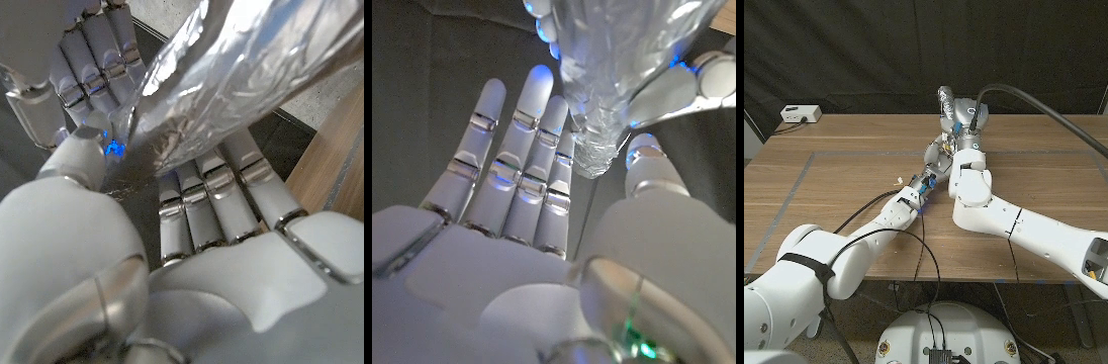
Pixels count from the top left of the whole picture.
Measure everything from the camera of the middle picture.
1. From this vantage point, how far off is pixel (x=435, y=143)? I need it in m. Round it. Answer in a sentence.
The depth of pixel (x=435, y=143) is 0.47 m.
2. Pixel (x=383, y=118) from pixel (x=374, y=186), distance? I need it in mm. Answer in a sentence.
A straight line from pixel (x=383, y=118) to pixel (x=374, y=186) would be 156 mm long.
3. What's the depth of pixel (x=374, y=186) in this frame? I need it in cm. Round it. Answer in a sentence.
Seen from the camera, pixel (x=374, y=186) lies at a depth of 50 cm.
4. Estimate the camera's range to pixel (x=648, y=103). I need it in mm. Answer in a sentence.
The camera sees pixel (x=648, y=103) at a depth of 91 mm.
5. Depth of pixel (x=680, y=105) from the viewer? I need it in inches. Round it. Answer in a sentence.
The depth of pixel (x=680, y=105) is 3 in.
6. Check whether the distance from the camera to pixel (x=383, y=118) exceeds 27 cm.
Yes.
